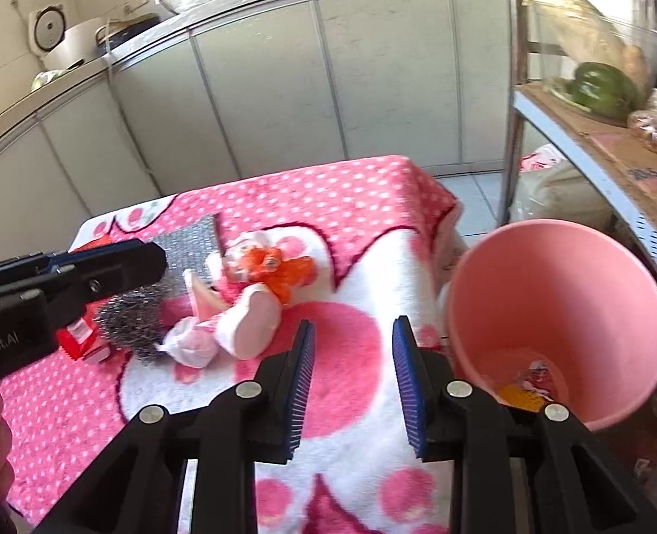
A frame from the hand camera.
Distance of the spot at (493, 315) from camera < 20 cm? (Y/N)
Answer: N
